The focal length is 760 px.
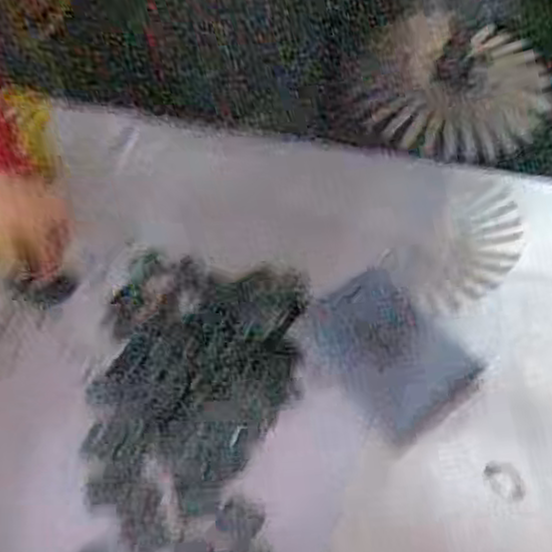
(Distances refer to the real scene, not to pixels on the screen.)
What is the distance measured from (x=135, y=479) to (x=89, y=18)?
1.778 feet

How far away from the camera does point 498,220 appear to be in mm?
803

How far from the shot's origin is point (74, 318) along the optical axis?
859 millimetres

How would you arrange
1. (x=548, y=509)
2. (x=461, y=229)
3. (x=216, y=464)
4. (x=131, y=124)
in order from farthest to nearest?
(x=131, y=124) → (x=461, y=229) → (x=216, y=464) → (x=548, y=509)

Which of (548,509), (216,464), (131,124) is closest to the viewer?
(548,509)

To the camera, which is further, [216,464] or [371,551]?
[216,464]

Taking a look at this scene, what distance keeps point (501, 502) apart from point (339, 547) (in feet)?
0.484

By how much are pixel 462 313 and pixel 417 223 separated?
0.403 ft

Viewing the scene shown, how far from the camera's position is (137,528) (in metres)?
0.671

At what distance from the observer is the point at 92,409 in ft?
2.487

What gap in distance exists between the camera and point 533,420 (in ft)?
2.186

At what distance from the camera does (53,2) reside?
3.041 feet

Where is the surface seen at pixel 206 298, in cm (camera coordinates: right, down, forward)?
(-6.8, 2.4, 78.8)

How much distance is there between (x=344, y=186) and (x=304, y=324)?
19.3 cm

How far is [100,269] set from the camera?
2.802 ft

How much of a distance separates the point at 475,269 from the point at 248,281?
235mm

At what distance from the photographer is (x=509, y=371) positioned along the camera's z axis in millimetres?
697

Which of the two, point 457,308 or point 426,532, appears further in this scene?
point 457,308

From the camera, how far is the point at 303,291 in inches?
30.48

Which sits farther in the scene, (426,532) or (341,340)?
(341,340)

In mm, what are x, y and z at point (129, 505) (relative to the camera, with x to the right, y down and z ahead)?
(-130, 206, 684)

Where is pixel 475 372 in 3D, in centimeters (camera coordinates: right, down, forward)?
(19.1, 9.2, 70.2)

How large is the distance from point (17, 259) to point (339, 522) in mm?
435
